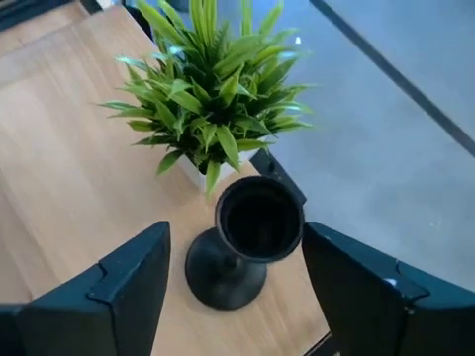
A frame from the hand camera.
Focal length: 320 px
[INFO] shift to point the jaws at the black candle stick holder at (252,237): 0.6 centimetres to the right; 1.2 centimetres down
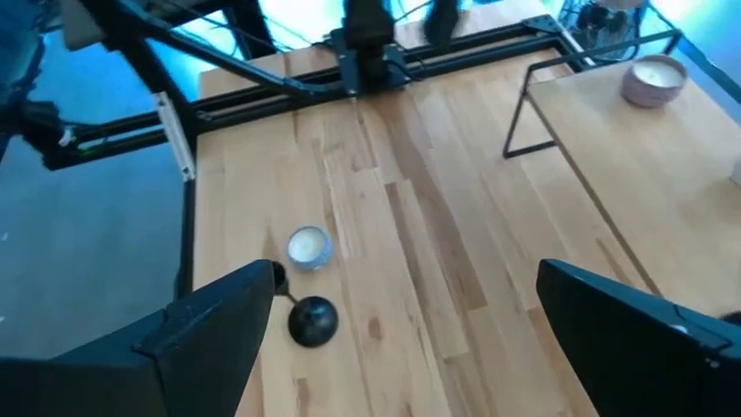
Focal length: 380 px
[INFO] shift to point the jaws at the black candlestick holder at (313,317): 9.8 centimetres to the left; 25.2 centimetres down
